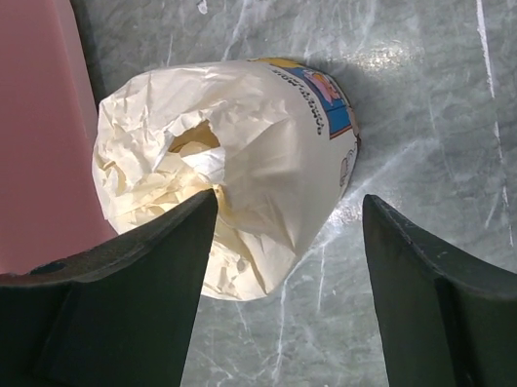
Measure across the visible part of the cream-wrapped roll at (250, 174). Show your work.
True span: about 11.1 cm
Opposite edges: (126, 84), (321, 225)
Apparent span = sqrt((321 - 126)^2 + (225 - 84)^2) = 241 px
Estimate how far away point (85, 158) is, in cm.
31.3
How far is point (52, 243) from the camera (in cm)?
35.1
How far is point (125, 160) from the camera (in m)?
0.16
